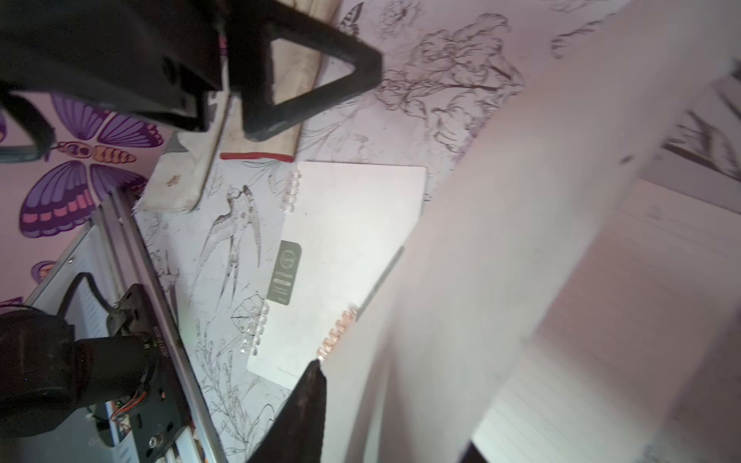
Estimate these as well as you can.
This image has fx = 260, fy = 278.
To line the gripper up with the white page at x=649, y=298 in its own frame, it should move 18.4 centimeters right and 2.6 centimeters down.
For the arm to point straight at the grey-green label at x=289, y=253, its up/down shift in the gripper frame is 6.2 centimeters down.
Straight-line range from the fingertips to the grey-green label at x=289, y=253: 20.7 centimeters.
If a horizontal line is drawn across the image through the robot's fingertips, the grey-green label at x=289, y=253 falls above it.
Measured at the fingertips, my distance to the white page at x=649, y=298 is 19.9 centimeters.
